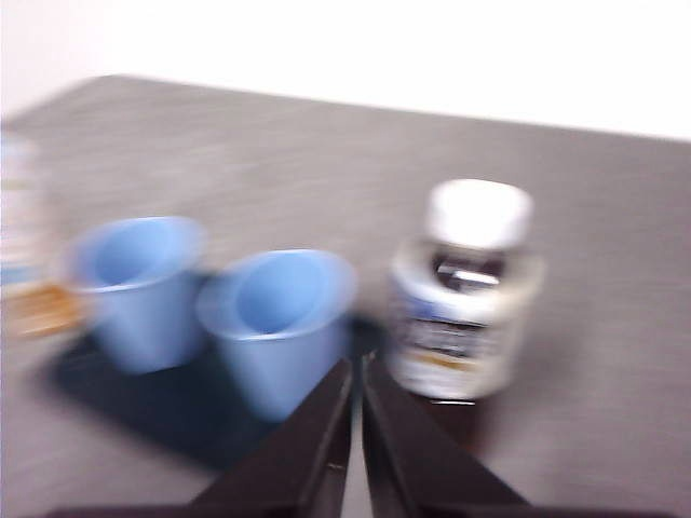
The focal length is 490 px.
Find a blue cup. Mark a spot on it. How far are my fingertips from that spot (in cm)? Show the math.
Where the fingertips would meet: at (358, 374), depth ~ 12.3 cm
Blue cup: at (274, 310), depth ~ 37.4 cm
Ahead = object depth - fingertip depth = 37.4 - 12.3 = 25.1 cm
Right of the fingertips ~ -6.2 cm
Down from the fingertips ~ 1.1 cm
Total distance = sqrt(ahead**2 + right**2 + down**2) = sqrt(25.1**2 + (-6.2)**2 + 1.1**2) = 25.9 cm
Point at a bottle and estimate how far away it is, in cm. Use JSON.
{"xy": [466, 280], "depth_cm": 22.0}
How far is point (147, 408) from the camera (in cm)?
38.4
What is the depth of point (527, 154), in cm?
63.8
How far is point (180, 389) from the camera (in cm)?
39.6
